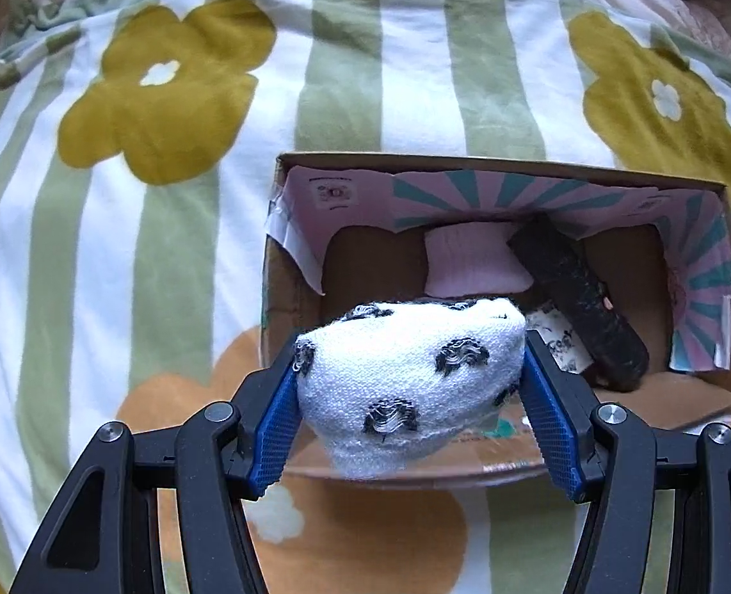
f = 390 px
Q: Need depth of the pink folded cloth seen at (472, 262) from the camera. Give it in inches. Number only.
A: 10.6
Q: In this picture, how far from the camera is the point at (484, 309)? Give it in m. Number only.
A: 0.106
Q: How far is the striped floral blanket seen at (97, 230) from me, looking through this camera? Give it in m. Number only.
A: 0.297
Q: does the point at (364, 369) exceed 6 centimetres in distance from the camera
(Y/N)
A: Y
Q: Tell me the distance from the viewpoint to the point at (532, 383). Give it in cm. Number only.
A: 9.7
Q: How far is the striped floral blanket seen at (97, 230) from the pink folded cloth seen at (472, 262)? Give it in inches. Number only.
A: 12.8
